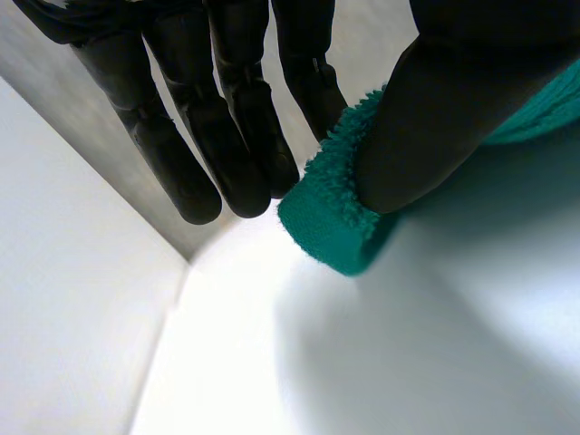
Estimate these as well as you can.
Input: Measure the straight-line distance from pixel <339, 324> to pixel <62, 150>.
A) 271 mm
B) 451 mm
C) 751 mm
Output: B) 451 mm
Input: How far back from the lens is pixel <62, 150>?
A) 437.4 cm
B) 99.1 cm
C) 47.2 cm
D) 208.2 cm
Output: C) 47.2 cm
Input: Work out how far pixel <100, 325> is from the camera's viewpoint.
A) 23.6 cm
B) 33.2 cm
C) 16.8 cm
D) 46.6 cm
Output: B) 33.2 cm
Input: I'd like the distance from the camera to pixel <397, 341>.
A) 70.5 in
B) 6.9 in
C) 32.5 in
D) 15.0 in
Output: B) 6.9 in
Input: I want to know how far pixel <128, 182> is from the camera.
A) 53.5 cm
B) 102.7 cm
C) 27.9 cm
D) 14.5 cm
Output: A) 53.5 cm
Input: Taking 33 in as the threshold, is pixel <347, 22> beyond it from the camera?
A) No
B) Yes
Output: A) No
